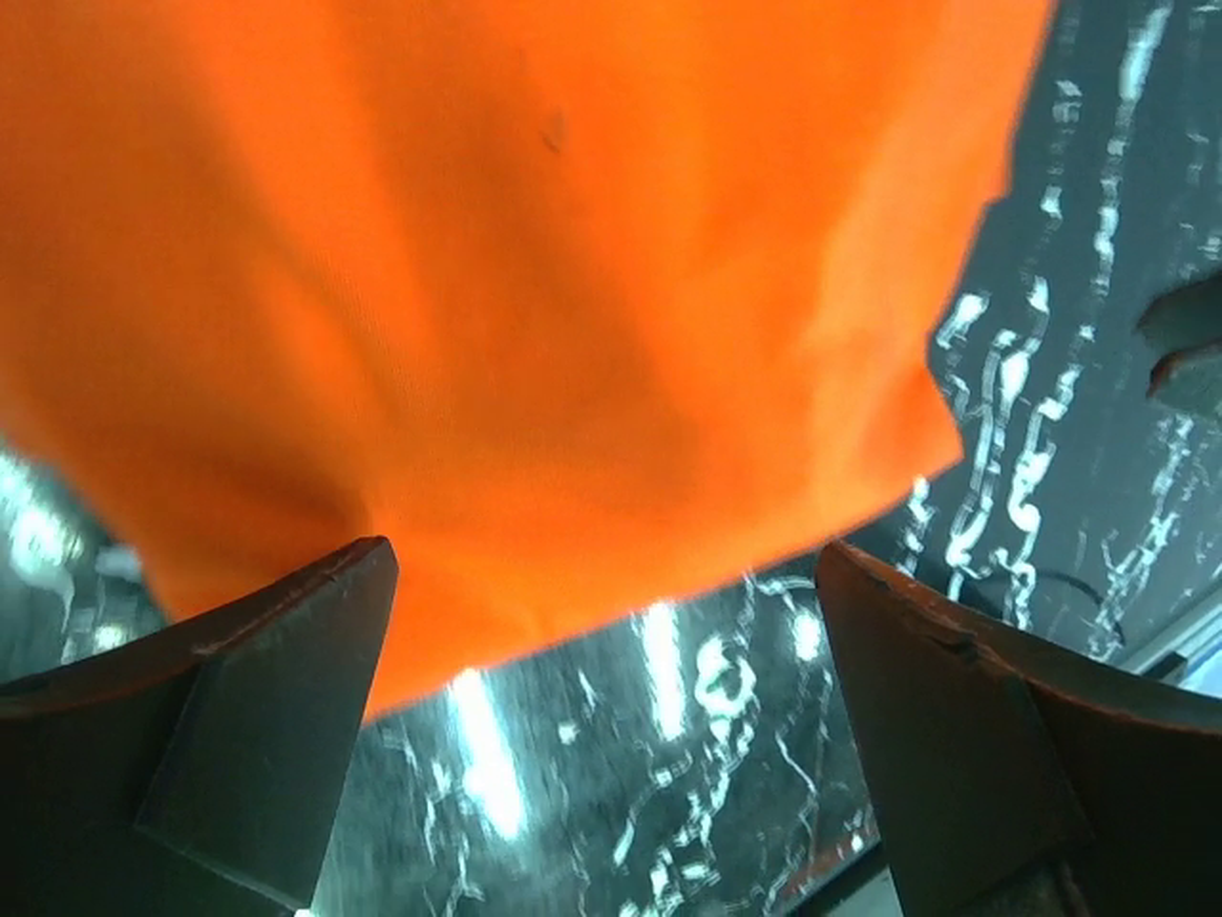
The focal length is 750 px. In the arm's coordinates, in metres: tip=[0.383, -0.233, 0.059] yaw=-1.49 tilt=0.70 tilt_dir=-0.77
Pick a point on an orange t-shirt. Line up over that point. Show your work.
Orange t-shirt: pixel (554, 295)
Where the gripper would land: (543, 508)
Gap right in the picture ~ 0.004 m
Gap up in the picture ~ 0.048 m
Picture right, in the arm's axes = (cos(yaw), sin(yaw)) = (cos(-1.49), sin(-1.49)) = (0.081, -0.997)
Picture up, in the arm's axes = (-sin(yaw), cos(yaw)) = (0.997, 0.081)
Move = gap right * picture right + gap up * picture up = 0.004 * (0.081, -0.997) + 0.048 * (0.997, 0.081) = (0.048, 0.000) m
Target = tip + move = (0.383, -0.233) + (0.048, 0.000) = (0.431, -0.233) m
Length of the move = sqrt(0.048**2 + 0.000**2) = 0.048 m
Lined up before moving (within 0.02 m)? 0.048 >= 0.02, so no
